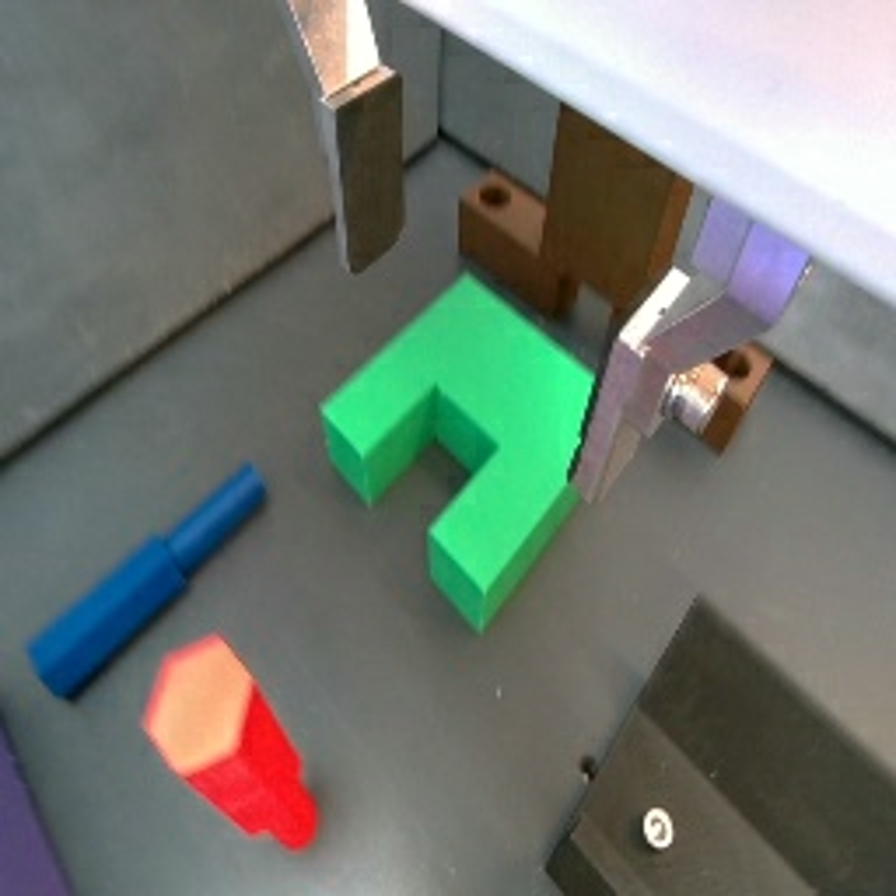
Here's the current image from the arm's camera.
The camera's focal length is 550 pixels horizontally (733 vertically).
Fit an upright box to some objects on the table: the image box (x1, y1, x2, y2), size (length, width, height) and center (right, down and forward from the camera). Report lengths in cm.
- red hexagonal peg: [144, 634, 318, 850], [2.3, 2.0, 10.0], [-5.5, 7.3, 15.8] cm
- green U-shaped block: [322, 276, 592, 634], [10.1, 10.1, 3.0], [1.2, -0.2, 26.1] cm

